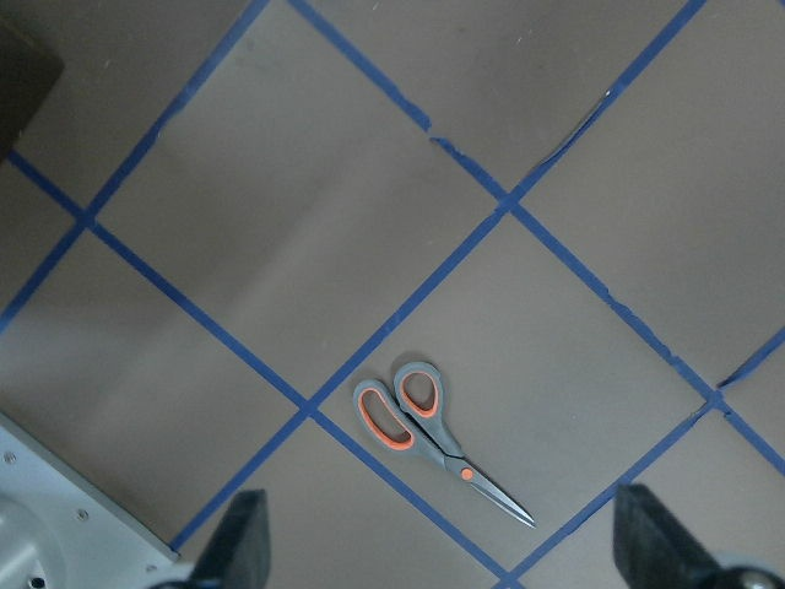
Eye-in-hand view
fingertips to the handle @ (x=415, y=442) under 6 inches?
No.
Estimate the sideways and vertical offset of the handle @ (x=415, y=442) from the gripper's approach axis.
Right by 0.1 inches and down by 3.8 inches.
